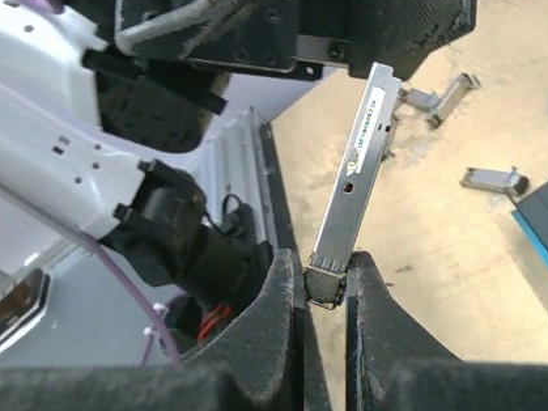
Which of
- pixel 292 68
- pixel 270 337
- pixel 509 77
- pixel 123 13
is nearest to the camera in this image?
pixel 270 337

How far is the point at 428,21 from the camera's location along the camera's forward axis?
0.525 feet

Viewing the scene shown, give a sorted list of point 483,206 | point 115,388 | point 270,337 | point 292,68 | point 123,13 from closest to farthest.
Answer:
point 115,388
point 270,337
point 123,13
point 292,68
point 483,206

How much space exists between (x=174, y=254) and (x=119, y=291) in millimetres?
283

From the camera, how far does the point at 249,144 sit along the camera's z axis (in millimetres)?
734

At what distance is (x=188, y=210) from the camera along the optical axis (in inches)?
19.84

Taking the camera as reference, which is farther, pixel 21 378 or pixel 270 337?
pixel 270 337

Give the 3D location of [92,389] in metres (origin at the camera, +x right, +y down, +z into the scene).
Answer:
(-0.011, 0.011, 0.036)

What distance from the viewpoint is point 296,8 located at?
0.666 feet

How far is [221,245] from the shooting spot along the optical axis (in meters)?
0.54

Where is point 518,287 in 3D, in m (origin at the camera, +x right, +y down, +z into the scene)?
(0.163, 0.055, 0.365)

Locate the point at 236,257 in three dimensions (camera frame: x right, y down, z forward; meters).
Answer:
(-0.035, 0.049, 0.549)

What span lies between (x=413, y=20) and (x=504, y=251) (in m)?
0.27

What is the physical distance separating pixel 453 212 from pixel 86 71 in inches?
11.15

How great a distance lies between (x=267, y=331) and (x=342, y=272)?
36mm

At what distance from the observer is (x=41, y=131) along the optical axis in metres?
0.45

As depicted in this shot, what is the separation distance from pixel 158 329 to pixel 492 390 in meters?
0.55

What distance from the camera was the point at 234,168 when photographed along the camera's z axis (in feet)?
2.38

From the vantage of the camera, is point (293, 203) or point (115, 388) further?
point (293, 203)

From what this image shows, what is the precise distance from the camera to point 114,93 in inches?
12.76

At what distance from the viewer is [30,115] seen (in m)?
0.45

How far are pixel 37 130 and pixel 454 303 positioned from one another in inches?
13.19

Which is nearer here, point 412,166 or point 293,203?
point 412,166
